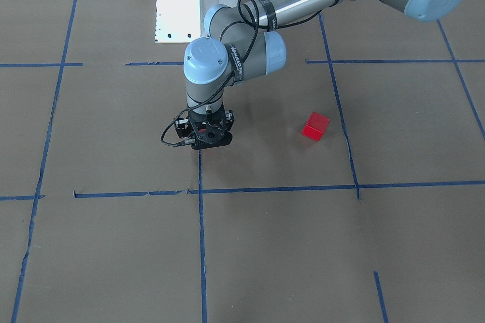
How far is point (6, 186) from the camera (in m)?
0.816
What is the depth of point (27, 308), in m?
0.716
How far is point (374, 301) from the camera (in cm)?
74.6
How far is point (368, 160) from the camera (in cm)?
88.8
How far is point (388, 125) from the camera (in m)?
0.933
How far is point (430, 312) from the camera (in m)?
0.744
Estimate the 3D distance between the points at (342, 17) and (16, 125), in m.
1.039
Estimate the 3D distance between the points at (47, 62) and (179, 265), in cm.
69.6
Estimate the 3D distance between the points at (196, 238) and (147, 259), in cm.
12.1
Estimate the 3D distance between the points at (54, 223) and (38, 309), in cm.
18.4
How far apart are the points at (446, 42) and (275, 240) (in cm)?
86.4
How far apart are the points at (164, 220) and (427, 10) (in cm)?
71.6
